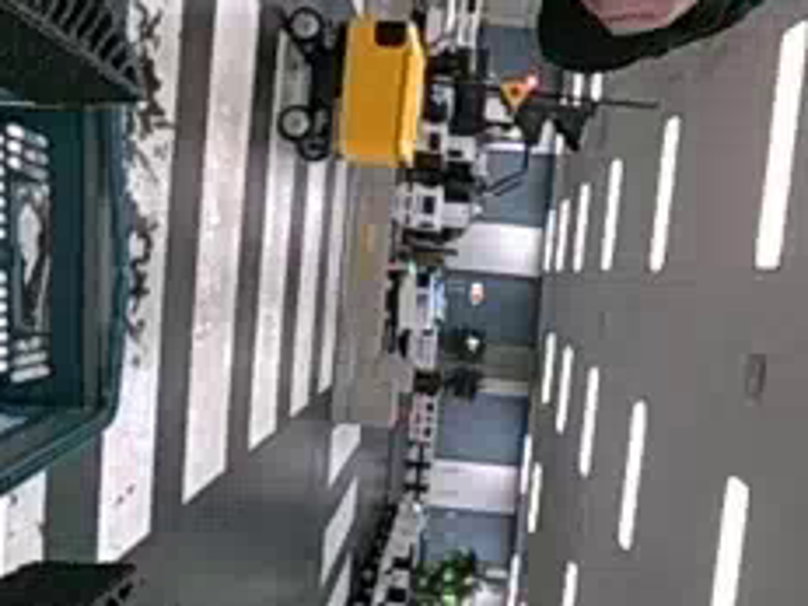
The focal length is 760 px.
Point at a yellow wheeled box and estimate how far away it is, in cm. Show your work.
Position in the image: (376, 117)
Edges: (375, 162), (388, 22)
Size in pixels = √((388 − 375)² + (162 − 22)²) = 141 px
True size ≈ 73.3 cm
Depth = focal length × true size ÷ size in pixels = 760 × 73.3 ÷ 141 = 395.1 cm
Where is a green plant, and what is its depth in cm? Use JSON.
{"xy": [449, 604], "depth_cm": 1048.4}
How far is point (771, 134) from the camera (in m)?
4.198
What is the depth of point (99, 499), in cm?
243.5
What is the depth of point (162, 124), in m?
2.637
